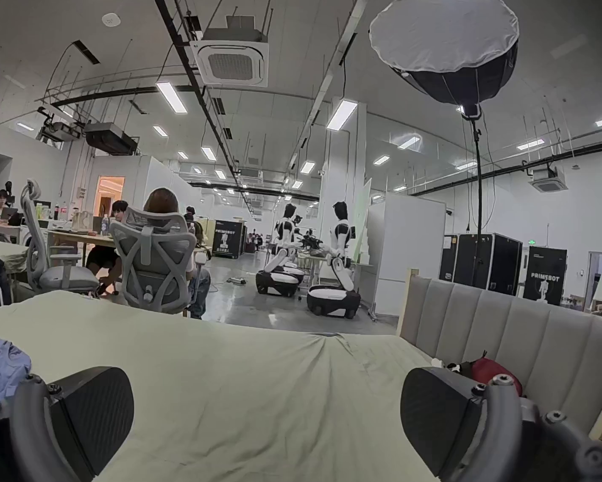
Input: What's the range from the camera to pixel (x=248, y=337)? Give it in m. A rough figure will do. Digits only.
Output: 0.97
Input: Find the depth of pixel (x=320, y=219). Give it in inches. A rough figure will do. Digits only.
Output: 242
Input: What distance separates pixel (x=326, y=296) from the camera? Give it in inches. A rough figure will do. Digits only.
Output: 120
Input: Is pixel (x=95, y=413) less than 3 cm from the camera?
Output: no
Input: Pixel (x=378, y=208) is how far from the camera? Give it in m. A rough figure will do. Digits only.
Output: 3.54
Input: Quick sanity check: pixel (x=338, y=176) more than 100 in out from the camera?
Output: yes
